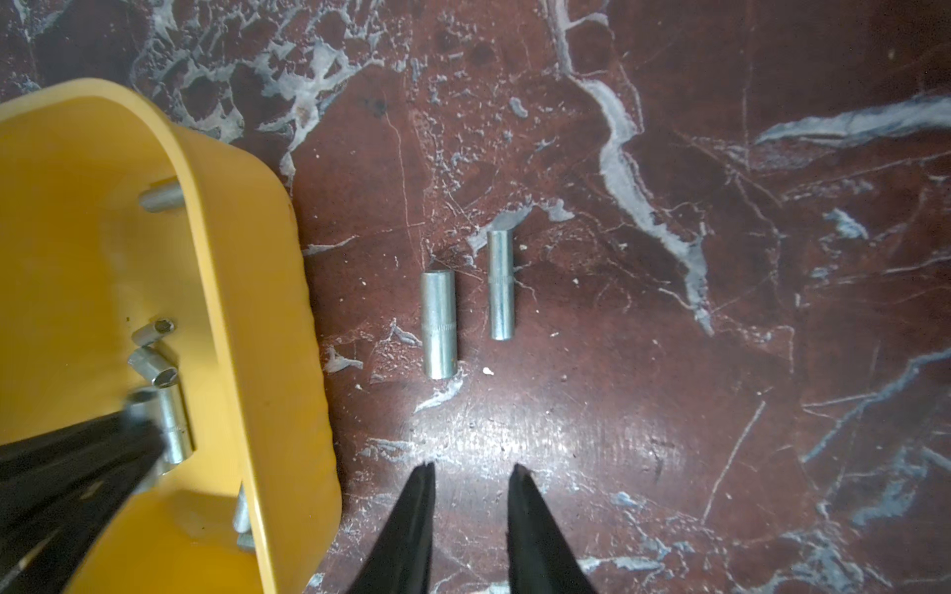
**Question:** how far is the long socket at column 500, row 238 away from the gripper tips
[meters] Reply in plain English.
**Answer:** Close to 0.093 m.

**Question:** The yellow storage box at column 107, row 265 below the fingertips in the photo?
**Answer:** No.

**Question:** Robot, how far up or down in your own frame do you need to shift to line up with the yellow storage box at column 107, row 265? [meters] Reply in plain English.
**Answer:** Offset is 0.009 m up.

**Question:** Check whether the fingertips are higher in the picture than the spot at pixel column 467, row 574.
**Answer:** Yes.

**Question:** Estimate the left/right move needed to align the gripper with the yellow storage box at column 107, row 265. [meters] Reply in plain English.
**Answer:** 0.228 m to the left to line up with the yellow storage box at column 107, row 265.

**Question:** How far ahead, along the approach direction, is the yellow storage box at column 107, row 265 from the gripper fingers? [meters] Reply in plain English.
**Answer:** About 0.129 m along the axis.

